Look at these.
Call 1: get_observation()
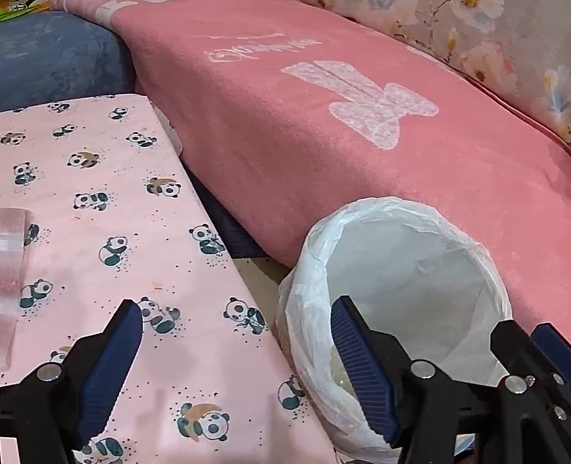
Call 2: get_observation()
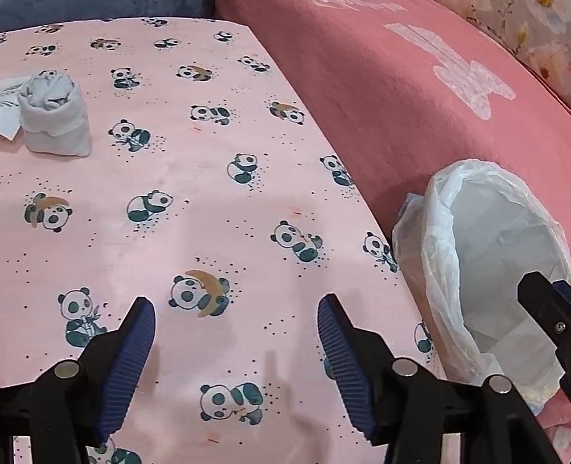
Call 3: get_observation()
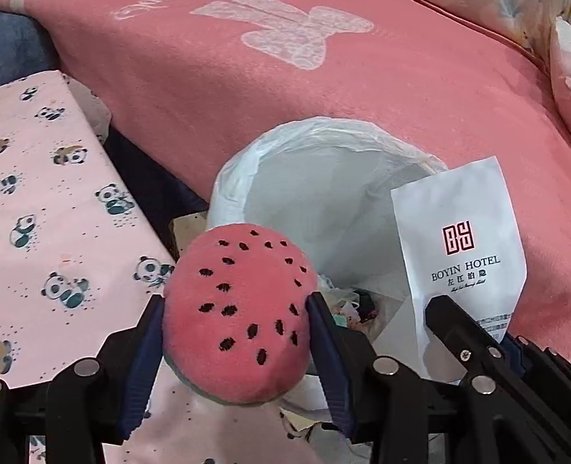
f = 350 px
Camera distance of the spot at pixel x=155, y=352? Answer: about 9.1 cm
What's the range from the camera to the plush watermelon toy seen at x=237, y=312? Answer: about 10.1 cm
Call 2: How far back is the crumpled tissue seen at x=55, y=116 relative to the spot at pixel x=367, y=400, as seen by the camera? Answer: about 10.2 cm
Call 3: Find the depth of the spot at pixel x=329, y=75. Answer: about 36.4 cm
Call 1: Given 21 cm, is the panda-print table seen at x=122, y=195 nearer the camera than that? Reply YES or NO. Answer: NO
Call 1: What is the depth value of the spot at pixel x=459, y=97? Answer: about 67.5 cm
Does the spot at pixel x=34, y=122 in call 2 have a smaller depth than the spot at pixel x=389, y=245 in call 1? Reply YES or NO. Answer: YES
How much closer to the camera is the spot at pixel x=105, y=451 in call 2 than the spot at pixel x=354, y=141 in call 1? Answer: 28.1 cm
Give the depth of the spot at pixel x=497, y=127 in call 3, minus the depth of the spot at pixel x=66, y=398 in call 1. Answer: 33.5 cm
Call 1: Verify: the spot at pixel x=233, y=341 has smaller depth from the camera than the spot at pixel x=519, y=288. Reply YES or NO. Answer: YES
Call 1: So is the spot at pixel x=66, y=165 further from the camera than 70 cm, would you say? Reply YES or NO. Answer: NO
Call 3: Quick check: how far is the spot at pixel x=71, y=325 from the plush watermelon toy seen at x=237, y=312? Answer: about 16.3 cm
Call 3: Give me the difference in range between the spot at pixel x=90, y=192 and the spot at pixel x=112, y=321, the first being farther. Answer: about 5.4 cm
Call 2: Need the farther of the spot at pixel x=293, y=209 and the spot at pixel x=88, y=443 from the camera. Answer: the spot at pixel x=293, y=209
